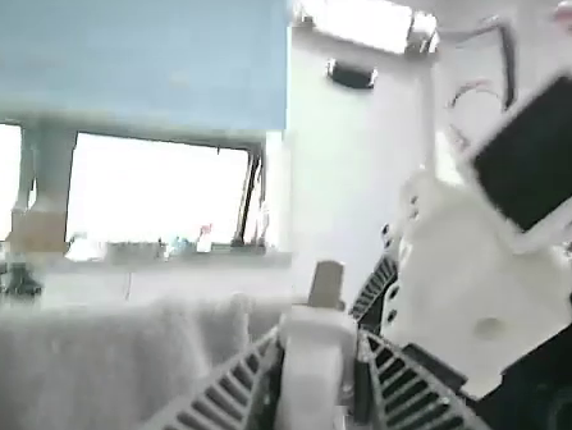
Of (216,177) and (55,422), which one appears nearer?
(55,422)

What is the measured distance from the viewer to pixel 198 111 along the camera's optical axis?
2.13m

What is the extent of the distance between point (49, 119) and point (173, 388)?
171.7 centimetres

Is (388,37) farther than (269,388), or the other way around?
(388,37)

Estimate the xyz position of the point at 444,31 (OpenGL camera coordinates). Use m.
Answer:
(0.768, 0.888, -2.794)

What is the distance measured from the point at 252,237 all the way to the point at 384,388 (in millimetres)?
2171

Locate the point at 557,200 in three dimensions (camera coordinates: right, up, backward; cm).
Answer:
(8.0, 0.4, -16.8)

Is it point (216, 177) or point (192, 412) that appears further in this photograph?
point (216, 177)

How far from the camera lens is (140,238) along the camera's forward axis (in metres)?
2.06

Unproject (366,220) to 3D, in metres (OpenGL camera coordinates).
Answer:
(0.362, -0.026, -2.587)

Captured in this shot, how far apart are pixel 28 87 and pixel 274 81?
0.85 m

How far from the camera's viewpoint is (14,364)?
37.0cm

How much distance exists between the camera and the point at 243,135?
2223mm

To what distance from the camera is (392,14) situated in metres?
2.63

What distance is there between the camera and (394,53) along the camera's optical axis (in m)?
2.67

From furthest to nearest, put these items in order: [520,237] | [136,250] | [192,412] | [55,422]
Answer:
[136,250], [55,422], [520,237], [192,412]

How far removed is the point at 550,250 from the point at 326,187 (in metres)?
2.32

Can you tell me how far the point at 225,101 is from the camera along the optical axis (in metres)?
2.17

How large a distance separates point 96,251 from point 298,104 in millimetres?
995

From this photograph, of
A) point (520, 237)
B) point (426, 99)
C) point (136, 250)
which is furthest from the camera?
point (426, 99)

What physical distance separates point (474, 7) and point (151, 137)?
1648 mm

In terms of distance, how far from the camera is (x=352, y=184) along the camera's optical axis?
2.55 meters

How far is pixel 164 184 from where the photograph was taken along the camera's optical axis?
6.890ft
